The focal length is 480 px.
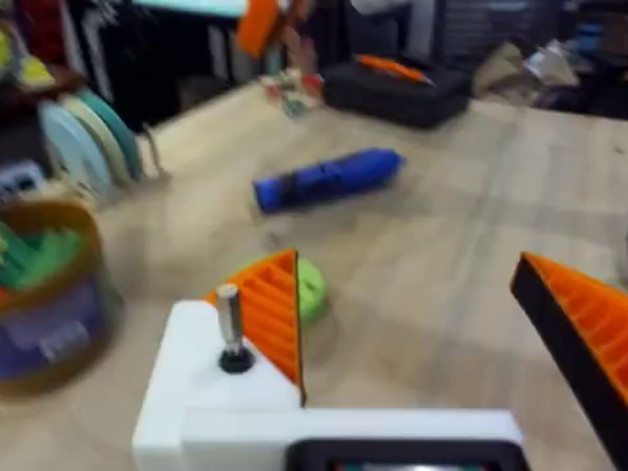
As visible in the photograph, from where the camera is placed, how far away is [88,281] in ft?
1.16

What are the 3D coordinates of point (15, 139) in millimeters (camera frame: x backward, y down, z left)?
(-1435, -296, 920)

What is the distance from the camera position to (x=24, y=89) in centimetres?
138.4

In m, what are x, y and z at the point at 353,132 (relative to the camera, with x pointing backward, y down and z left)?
(-0.800, -0.171, -0.066)

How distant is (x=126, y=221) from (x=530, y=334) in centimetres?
45.0

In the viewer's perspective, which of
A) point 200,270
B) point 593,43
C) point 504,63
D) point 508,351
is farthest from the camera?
point 593,43

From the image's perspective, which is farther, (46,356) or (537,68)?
(537,68)

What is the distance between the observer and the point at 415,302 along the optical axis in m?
0.45

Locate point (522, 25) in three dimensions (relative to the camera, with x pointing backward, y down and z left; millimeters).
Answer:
(-1711, -737, -732)

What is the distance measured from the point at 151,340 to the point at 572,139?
0.70 m

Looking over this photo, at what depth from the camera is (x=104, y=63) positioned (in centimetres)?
224.8

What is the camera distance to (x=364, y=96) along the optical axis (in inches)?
33.19

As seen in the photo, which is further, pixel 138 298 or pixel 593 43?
pixel 593 43

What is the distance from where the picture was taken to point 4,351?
32.2 cm

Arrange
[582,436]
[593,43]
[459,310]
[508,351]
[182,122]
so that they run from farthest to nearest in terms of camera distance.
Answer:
[593,43] → [182,122] → [459,310] → [508,351] → [582,436]

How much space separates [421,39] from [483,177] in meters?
2.06

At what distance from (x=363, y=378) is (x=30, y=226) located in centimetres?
31.5

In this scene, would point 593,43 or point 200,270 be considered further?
point 593,43

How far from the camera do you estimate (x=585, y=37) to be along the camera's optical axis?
5.682 feet

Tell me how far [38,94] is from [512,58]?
1424 mm

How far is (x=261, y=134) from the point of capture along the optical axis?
79.7 cm

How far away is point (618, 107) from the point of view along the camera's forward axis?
1620 millimetres

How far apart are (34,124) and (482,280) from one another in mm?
1494
